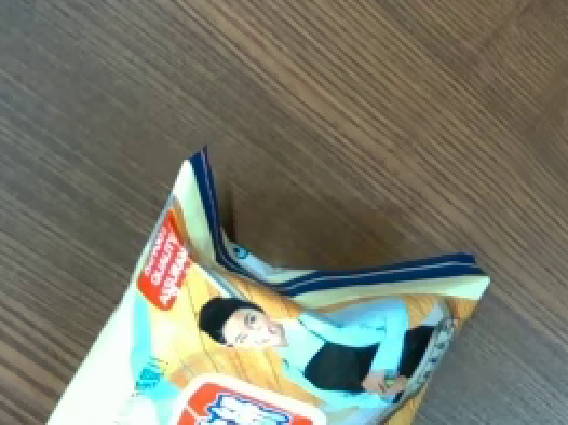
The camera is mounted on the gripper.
measured depth of the spot at 553,249 (m):
0.289
lens-to-spot at 400,193 distance (m):
0.275
spatial distance the spot at 553,249 to the spot at 76,195 (m):
0.191
lens-to-spot at 296,96 distance (m):
0.264
depth separation the spot at 193,173 to the spot at 113,285 (m):
0.045
camera range to the spot at 76,195 (m):
0.257
camera range to the spot at 348,406 (m):
0.237
